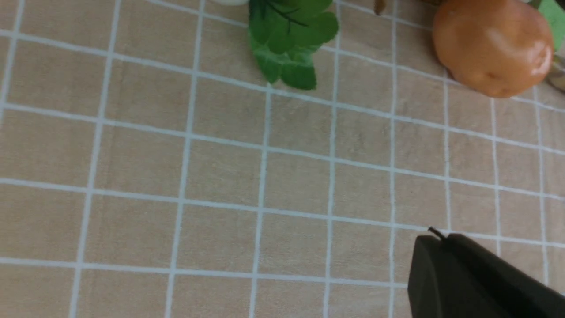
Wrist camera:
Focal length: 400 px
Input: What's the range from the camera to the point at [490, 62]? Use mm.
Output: 277
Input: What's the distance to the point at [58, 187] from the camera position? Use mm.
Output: 213
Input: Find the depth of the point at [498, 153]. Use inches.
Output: 12.8
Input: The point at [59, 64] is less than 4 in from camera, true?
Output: Nope
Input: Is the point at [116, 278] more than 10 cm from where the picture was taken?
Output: Yep
